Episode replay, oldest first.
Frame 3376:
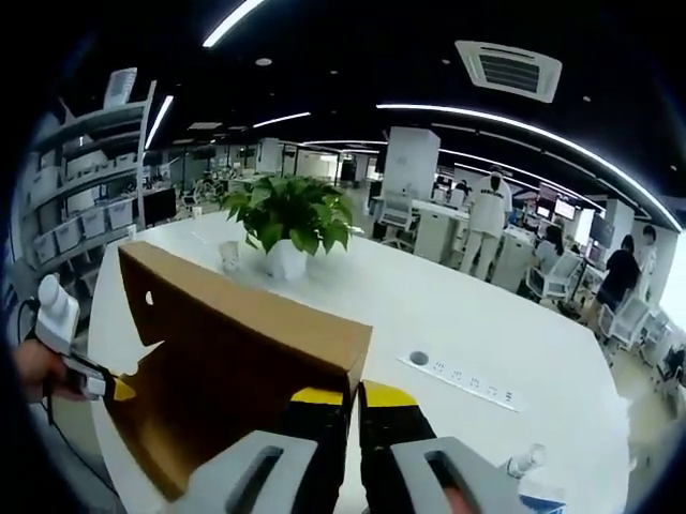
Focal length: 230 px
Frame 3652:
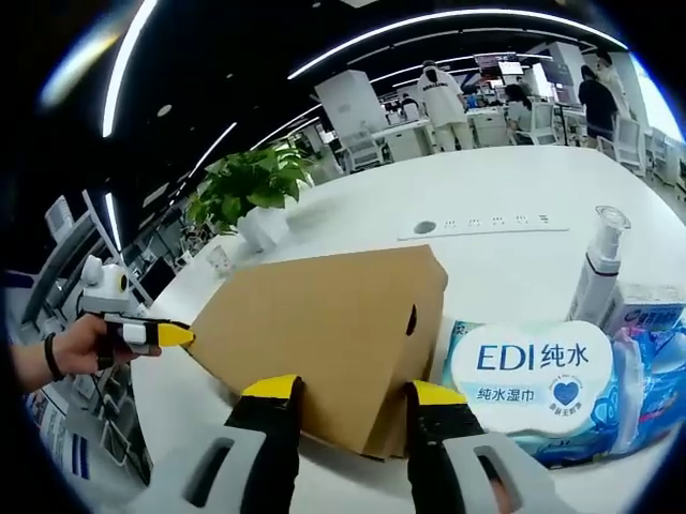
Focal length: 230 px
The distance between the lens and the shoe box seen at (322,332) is 0.14 metres.
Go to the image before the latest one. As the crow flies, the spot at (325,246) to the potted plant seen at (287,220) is 0.14 metres.
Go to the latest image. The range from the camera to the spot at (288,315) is 0.16 metres.
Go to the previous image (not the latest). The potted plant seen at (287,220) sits 0.54 metres from the camera.
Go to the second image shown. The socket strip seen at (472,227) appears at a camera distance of 0.32 metres.
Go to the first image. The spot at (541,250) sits 1.95 metres from the camera.
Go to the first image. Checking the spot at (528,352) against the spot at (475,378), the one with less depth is the spot at (475,378).
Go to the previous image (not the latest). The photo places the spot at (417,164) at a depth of 4.90 metres.
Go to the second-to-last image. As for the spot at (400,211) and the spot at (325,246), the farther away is the spot at (400,211).
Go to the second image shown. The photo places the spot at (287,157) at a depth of 0.53 metres.
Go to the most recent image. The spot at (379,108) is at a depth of 4.30 metres.
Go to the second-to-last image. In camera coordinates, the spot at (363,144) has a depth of 5.19 metres.
